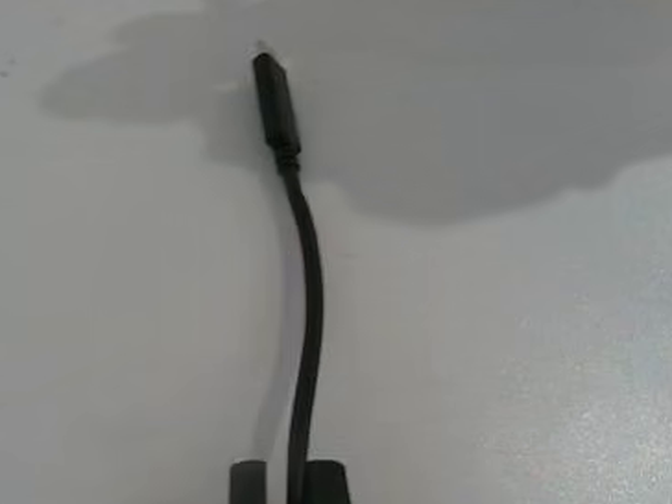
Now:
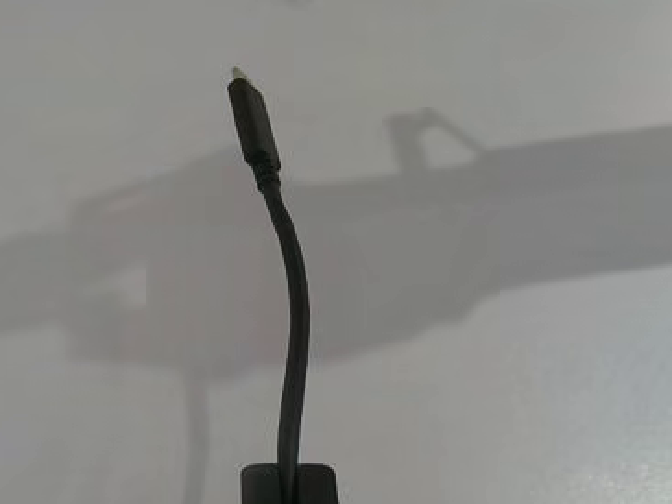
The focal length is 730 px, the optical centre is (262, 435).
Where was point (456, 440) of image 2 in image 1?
[538, 365]
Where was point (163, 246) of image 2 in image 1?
[184, 102]
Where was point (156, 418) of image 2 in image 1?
[170, 315]
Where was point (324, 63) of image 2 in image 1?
out of view
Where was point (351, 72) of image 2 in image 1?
out of view
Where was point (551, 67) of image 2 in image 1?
out of view
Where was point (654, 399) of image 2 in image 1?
out of view
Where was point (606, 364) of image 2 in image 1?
out of view
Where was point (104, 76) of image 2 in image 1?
out of view
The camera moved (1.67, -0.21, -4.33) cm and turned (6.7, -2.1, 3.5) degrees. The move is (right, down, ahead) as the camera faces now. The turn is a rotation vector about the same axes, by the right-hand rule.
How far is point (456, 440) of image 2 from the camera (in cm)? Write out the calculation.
Match in image 1: (538, 365)
Lens distortion: small
Corrected for the turn = (538, 365) rotated by (-6.7, 2.1, -3.5) degrees = (565, 432)
Shift in x = 565 - 456 = 109 px
Pixels from centre = 565 - 262 = 303 px
Depth = (focal length * move right - pixels from centre * move ahead) / shift = (730 * 1.67 - 303 * (-4.33)) / 109 = (1219.1 - (-1311.99)) / 109 = 2531.09 / 109 = 23.2 cm
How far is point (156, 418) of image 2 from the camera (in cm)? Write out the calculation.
Match in image 1: (170, 315)
Lens distortion: small
Corrected for the turn = (170, 315) rotated by (-6.7, 2.1, -3.5) degrees = (194, 407)
Shift in x = 194 - 156 = 38 px
Pixels from centre = 194 - 262 = -68 px
Depth = (focal length * move right - pixels from centre * move ahead) / shift = (730 * 1.67 - (-68) * (-4.33)) / 38 = (1219.1 - 294.44) / 38 = 924.66 / 38 = 24.3 cm
